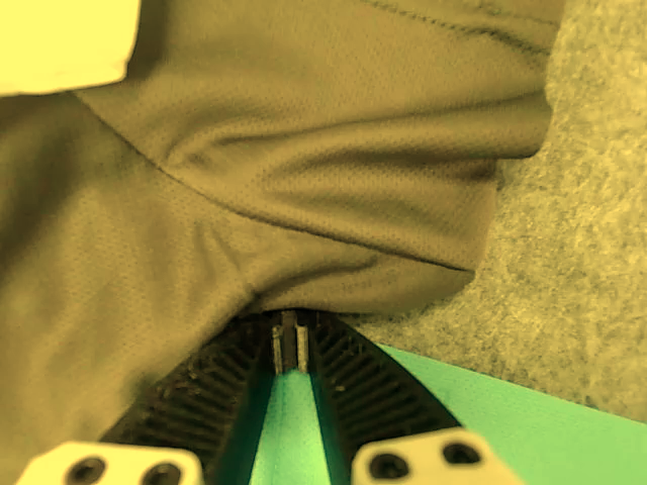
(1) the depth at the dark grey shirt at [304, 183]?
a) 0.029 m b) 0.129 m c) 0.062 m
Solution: b) 0.129 m
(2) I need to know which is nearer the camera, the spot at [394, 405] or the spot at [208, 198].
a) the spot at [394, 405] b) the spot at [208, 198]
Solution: a) the spot at [394, 405]
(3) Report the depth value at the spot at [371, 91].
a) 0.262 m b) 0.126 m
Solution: b) 0.126 m
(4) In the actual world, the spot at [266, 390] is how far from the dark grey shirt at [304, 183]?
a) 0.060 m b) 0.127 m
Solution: a) 0.060 m
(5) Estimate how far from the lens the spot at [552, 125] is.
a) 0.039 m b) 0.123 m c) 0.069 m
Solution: b) 0.123 m
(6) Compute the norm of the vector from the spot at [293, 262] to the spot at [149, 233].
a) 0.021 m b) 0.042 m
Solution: b) 0.042 m
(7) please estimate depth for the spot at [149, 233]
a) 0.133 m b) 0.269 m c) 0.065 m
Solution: a) 0.133 m
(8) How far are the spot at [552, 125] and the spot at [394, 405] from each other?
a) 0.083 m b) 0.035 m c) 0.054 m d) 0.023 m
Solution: a) 0.083 m
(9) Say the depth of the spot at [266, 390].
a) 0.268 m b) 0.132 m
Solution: b) 0.132 m
